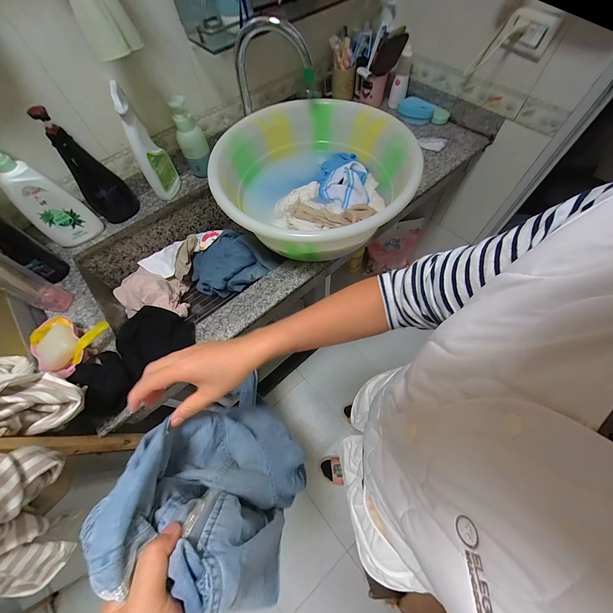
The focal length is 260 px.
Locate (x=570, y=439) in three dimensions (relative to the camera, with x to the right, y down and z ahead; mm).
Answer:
(130, 66, 130)

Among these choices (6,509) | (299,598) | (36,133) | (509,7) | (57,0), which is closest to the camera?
(6,509)

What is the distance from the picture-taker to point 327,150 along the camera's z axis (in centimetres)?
75.8

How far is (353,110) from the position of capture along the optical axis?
26.07 inches

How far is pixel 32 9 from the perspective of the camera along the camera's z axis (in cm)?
46.9

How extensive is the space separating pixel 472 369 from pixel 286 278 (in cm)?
48.7

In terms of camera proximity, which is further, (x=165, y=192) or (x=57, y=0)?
(x=165, y=192)

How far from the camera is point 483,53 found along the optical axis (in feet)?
2.314

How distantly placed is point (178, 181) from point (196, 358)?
71.8 cm

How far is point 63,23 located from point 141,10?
17.3cm

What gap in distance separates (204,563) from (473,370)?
0.255 meters

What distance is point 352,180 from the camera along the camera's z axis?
0.634 m

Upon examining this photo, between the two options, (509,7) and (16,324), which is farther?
(509,7)

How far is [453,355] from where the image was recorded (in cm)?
22.1

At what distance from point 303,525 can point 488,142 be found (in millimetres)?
1544

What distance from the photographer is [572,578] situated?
0.122m

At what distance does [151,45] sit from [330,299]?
0.792 meters

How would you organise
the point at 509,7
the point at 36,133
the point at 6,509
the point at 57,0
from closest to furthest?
the point at 6,509, the point at 57,0, the point at 36,133, the point at 509,7

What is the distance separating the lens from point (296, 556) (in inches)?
39.85

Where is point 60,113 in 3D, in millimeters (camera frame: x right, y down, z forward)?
(-542, -426, 583)

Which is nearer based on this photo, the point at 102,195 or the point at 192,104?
the point at 102,195

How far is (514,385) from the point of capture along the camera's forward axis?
168mm

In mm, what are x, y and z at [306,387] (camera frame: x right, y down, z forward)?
(-1, 387, 1265)
